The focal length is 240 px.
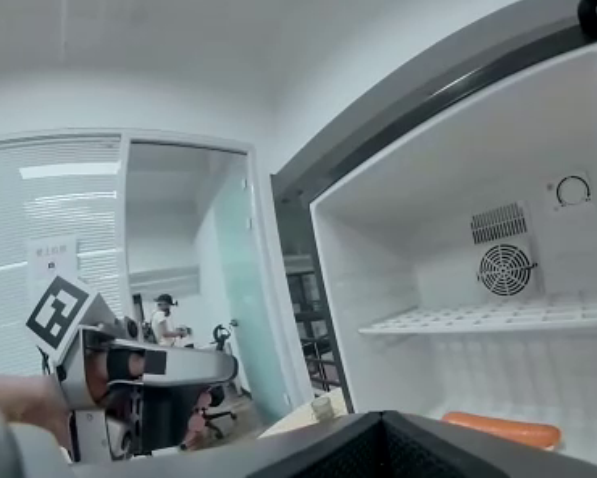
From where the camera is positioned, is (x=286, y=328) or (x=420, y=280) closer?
(x=420, y=280)

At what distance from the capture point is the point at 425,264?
1.218 feet

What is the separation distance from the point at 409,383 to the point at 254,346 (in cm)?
180.0

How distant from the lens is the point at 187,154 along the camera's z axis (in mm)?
1826

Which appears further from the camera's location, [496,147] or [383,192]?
[383,192]

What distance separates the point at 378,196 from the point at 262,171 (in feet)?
5.584

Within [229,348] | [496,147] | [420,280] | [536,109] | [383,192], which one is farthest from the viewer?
[229,348]

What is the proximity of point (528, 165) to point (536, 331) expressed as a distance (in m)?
0.224

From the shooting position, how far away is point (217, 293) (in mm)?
2585

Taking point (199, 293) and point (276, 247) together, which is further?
point (199, 293)

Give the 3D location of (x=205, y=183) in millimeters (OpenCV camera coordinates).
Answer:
(-808, -490, 2265)

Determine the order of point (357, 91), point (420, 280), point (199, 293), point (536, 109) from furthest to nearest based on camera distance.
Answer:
1. point (199, 293)
2. point (357, 91)
3. point (420, 280)
4. point (536, 109)

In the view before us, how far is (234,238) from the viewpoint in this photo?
2060mm

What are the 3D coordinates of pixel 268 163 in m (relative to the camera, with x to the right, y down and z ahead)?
(-0.233, -0.559, 1.947)

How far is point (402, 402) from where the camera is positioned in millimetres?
296

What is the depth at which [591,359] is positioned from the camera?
0.426 feet

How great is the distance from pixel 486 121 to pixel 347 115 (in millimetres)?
1302

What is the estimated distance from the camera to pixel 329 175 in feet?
0.954

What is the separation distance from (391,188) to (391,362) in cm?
24.7

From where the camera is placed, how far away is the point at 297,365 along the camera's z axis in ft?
5.205

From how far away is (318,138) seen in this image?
5.053ft

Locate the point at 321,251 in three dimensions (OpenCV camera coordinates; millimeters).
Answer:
(29, 15, 319)

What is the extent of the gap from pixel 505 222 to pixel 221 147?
186.1 centimetres
